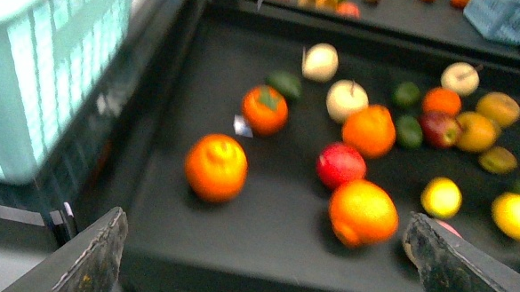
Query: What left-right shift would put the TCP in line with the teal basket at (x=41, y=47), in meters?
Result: 0.163m to the left
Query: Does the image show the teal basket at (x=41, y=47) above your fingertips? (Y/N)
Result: Y
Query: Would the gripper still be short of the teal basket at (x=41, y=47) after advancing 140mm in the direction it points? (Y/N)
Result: Y
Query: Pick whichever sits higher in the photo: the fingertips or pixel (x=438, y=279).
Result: the fingertips
